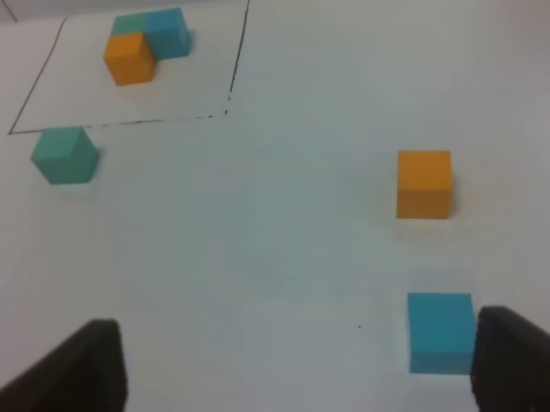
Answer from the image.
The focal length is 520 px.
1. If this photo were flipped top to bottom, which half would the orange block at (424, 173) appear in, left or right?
Right
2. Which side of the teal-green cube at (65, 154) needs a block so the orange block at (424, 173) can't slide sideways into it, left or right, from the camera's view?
Right
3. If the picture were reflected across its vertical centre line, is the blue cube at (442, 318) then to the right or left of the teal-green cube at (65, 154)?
Left
